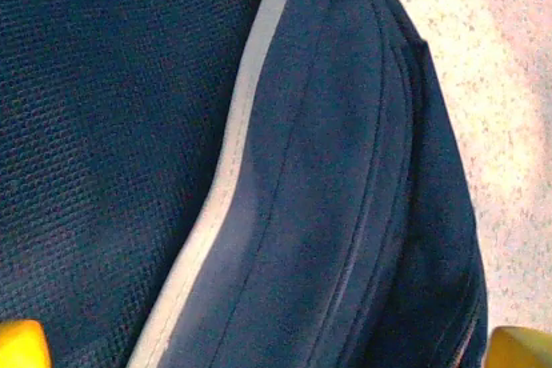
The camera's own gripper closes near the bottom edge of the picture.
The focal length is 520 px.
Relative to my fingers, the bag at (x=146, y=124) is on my left.
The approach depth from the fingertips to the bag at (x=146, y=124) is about 0.089 meters.
